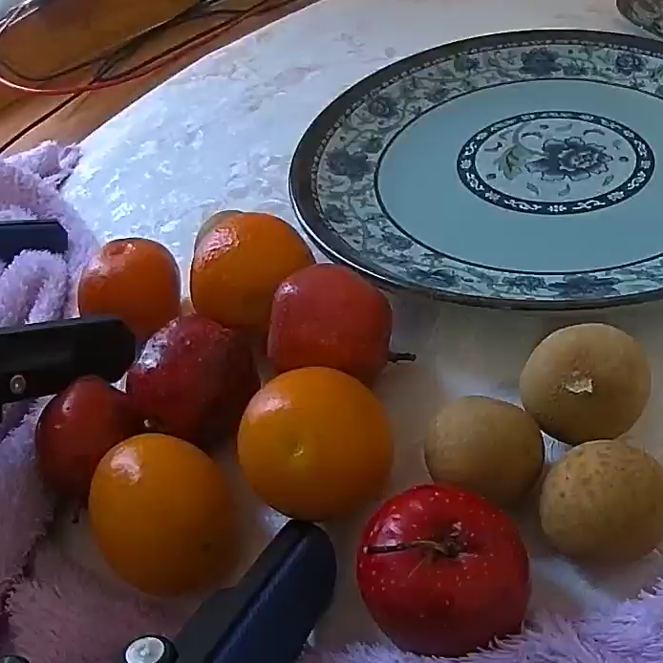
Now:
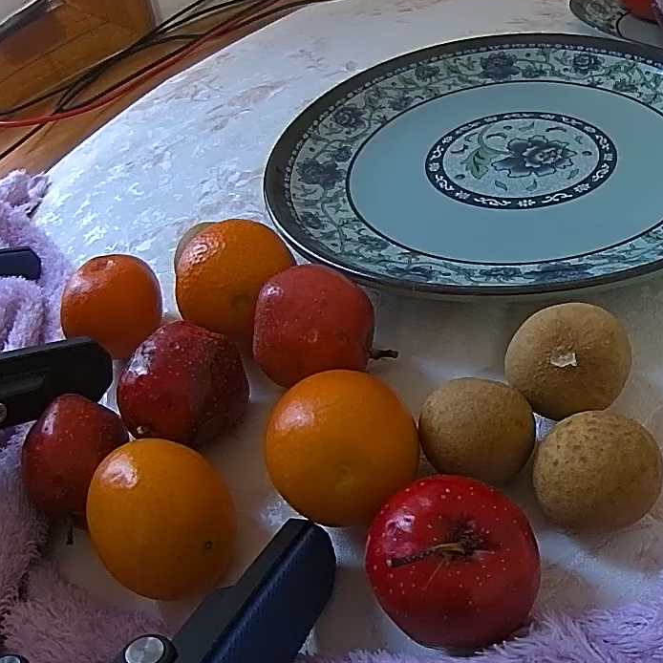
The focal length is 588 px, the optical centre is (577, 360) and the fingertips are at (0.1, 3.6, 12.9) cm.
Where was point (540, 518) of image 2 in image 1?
[542, 545]
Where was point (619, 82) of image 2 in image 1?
[662, 86]
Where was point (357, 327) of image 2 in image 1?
[376, 331]
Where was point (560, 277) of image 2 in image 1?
[585, 292]
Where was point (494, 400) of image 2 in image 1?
[501, 425]
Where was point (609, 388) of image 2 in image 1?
[625, 417]
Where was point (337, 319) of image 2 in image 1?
[356, 322]
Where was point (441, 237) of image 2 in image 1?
[467, 240]
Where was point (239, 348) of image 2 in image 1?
[252, 346]
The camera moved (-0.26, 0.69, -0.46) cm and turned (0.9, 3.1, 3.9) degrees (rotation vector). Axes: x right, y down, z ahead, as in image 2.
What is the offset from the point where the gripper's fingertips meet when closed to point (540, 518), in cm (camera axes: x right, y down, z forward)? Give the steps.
In image 1: (542, 545)
Lens distortion: small
With the camera's turn undone = (542, 545) rotated by (-0.9, -3.1, -3.9) degrees = (523, 559)
Disparity in y = 559 − 518 = 41 px
Pixels from centre = 559 − 360 = 199 px
Depth = (focal length × move down − pixels from centre × move ahead) / disparity = (588 × 0.69 − 199 × (-0.46)) / 41 = (405.72 − (-91.54)) / 41 = 497.26 / 41 = 12.1 cm
Right of the camera = (x − centre x) × depth / focal length = (540 − 577) × 12.1 / 588 = -0.8 cm
Down from the camera = (y − centre y) × depth / focal length = (518 − 360) × 12.1 / 588 = 3.3 cm
Offset = (right, down, depth) − fingertips = (-0.8, 3.3, 12.1) − (0.1, 3.6, 12.9) = (-0.9, -0.3, -0.8) cm
Is that point where the fingertips would close? yes
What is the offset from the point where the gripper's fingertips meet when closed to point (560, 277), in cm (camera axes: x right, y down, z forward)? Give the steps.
In image 1: (585, 292)
Lens distortion: small
With the camera's turn undone = (585, 292) rotated by (-0.9, -3.1, -3.9) degrees = (549, 302)
Disparity in y = 302 − 277 = 25 px
Pixels from centre = 302 − 360 = -58 px
Depth = (focal length × move down − pixels from centre × move ahead) / disparity = (588 × 0.69 − (-58) × (-0.46)) / 25 = (405.72 − 26.68) / 25 = 379.04 / 25 = 15.2 cm
Right of the camera = (x − centre x) × depth / focal length = (560 − 577) × 15.2 / 588 = -0.4 cm
Down from the camera = (y − centre y) × depth / focal length = (277 − 360) × 15.2 / 588 = -2.1 cm
Offset = (right, down, depth) − fingertips = (-0.4, -2.1, 15.2) − (0.1, 3.6, 12.9) = (-0.5, -5.7, 2.3) cm
Is that point where the fingertips would close? no
